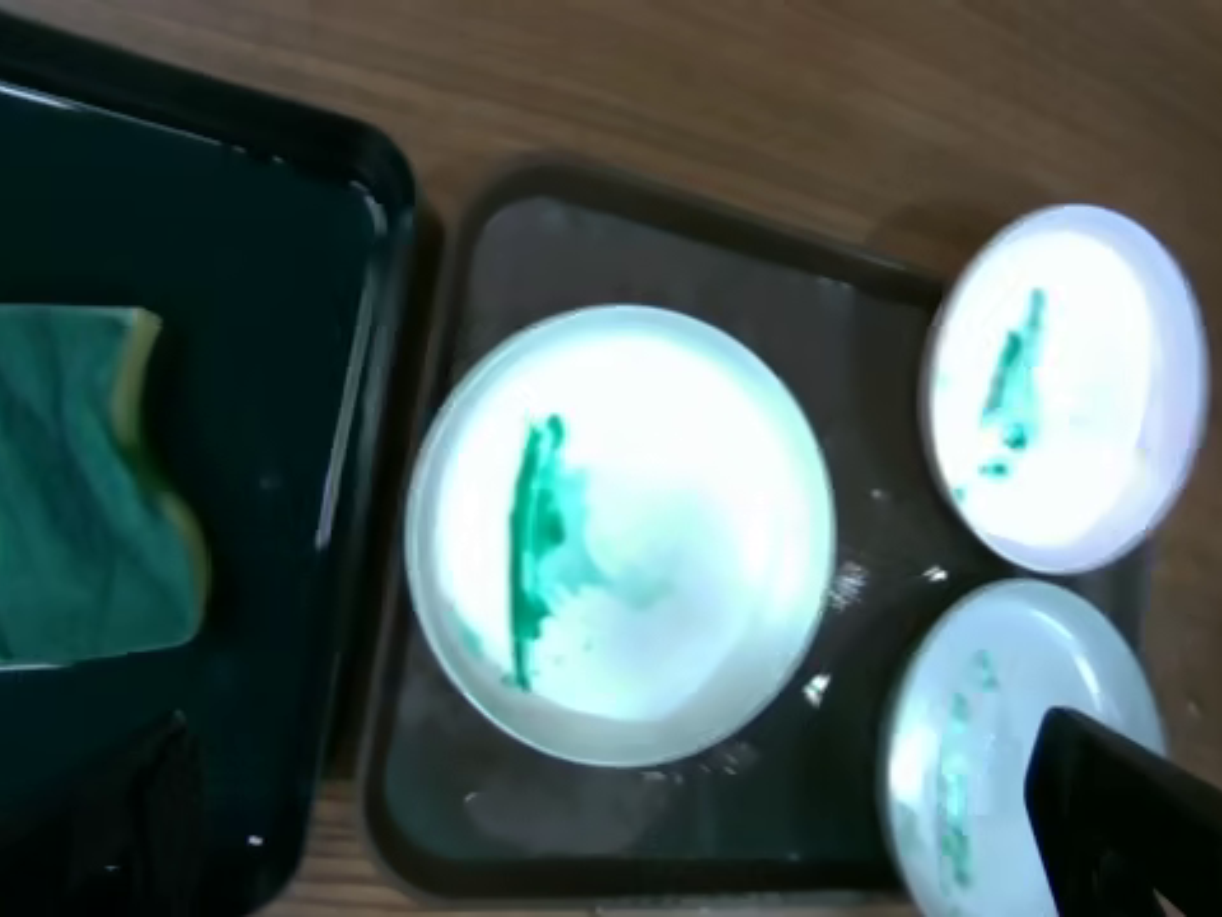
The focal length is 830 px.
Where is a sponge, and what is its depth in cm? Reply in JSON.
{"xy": [57, 485], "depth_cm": 25.2}
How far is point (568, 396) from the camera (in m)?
0.340
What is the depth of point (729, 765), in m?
0.366
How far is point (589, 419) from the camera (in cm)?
34.6
